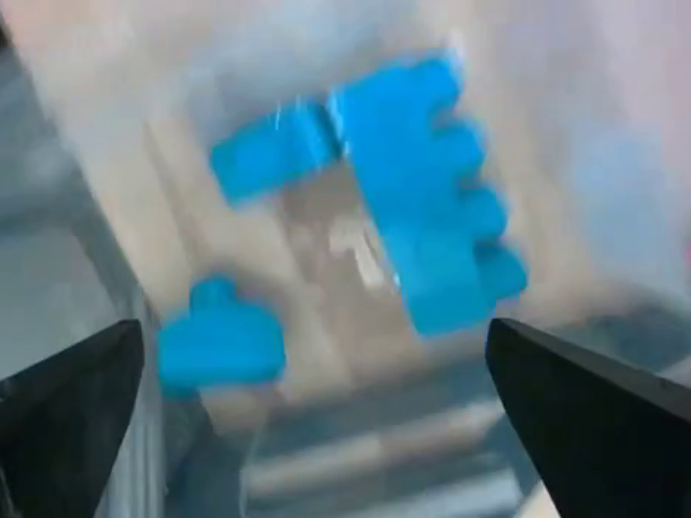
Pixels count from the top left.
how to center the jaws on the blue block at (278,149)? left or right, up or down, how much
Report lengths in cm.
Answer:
left 1.3, up 2.7
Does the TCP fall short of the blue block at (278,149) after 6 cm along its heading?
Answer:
yes
